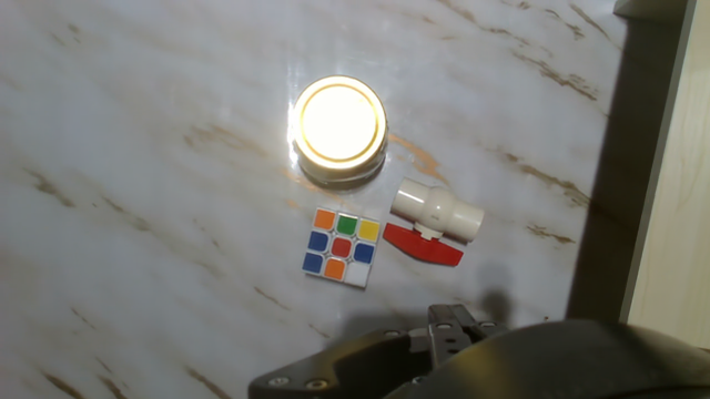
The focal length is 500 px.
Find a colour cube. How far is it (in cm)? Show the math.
Location: (338, 259)
Edges: (333, 280), (349, 215)
Apparent span = sqrt((349 - 333)^2 + (280 - 215)^2) = 67 px
Actual span ≈ 5.4 cm
Depth = focal length * actual span / apparent span = 500 * 5.4 / 67 = 40.3 cm
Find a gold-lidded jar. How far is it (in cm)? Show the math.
Location: (338, 126)
Edges: (293, 133), (386, 125)
Apparent span = sqrt((386 - 293)^2 + (133 - 125)^2) = 93 px
Actual span ≈ 7.0 cm
Depth = focal length * actual span / apparent span = 500 * 7.0 / 93 = 37.6 cm
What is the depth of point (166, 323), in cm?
45.2
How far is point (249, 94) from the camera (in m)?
0.46
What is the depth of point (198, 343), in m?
0.45
